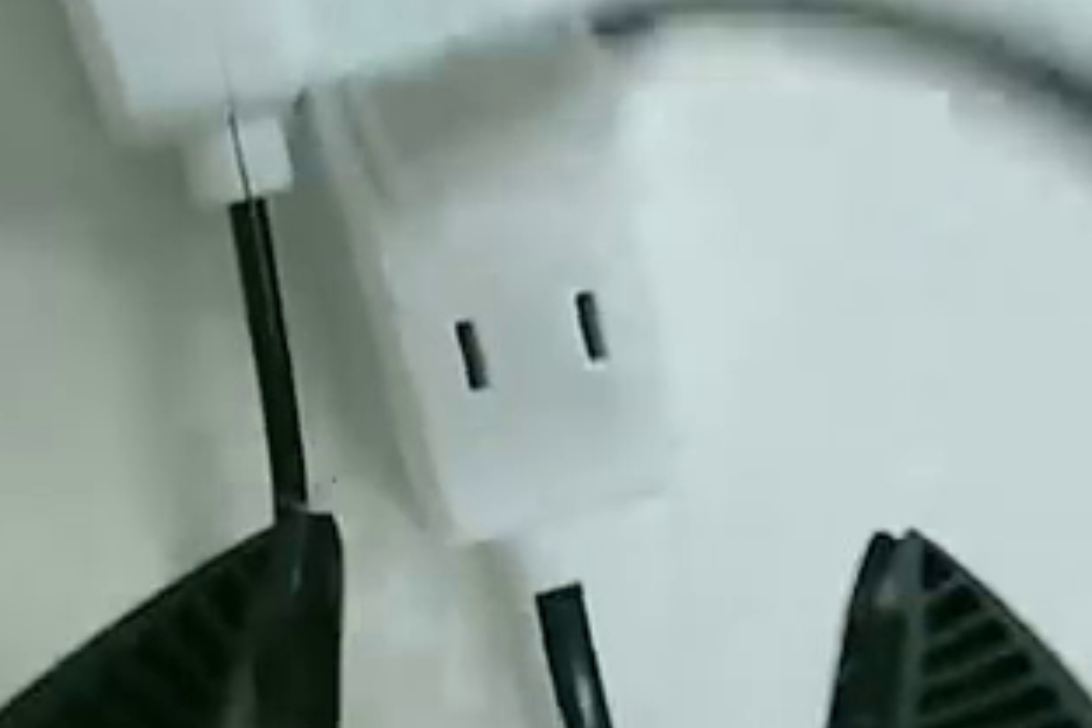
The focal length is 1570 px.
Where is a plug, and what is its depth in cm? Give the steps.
Position in the image: (481, 169)
Edge pixels: (452, 54), (578, 517)
Size in pixels = sqrt((578 - 452)^2 + (517 - 54)^2) = 480 px
Real size: about 5.2 cm
Depth = focal length * real size / size in pixels = 1570 * 5.2 / 480 = 17.0 cm
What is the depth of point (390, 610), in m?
0.177
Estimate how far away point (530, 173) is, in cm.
17.1
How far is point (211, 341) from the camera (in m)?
0.172
